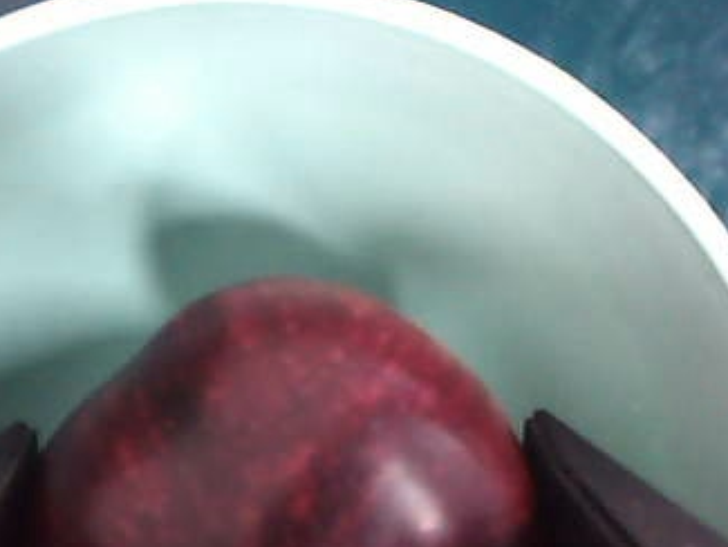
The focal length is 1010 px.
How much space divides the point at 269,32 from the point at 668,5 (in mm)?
97

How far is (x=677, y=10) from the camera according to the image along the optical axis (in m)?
0.186

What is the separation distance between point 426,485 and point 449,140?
4.8cm

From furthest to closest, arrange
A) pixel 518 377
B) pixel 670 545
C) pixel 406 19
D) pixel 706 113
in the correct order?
pixel 706 113
pixel 518 377
pixel 406 19
pixel 670 545

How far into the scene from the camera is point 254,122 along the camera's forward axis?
134 mm

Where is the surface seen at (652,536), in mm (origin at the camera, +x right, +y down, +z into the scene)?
(25, 23, 95)

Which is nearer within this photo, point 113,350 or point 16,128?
point 16,128

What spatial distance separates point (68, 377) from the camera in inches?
5.94

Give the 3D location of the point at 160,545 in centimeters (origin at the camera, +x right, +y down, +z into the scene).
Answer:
(-1.9, 2.5, 9.5)

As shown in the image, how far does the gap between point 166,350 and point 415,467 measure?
2.9cm

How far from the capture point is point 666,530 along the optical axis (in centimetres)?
9.6

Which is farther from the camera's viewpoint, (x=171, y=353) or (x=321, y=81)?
(x=321, y=81)

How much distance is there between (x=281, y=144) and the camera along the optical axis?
5.43 inches

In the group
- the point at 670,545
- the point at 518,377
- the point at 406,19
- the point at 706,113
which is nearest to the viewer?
the point at 670,545

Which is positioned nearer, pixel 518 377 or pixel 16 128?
pixel 16 128

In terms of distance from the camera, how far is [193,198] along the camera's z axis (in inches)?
5.72

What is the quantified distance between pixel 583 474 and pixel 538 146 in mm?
38

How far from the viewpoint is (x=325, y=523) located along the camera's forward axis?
3.69 inches

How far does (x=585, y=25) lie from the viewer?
7.16 inches

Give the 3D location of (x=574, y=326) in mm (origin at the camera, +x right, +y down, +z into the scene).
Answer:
(27, 7, 134)

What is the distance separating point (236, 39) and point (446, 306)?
52mm

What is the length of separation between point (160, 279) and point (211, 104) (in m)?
0.034

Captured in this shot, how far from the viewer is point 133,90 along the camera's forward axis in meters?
0.124
